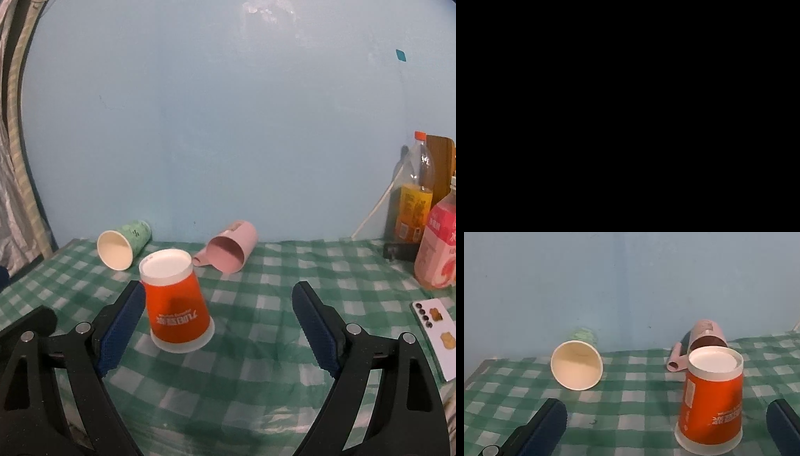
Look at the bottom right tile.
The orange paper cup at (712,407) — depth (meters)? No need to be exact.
0.24
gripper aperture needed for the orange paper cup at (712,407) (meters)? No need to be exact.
0.07
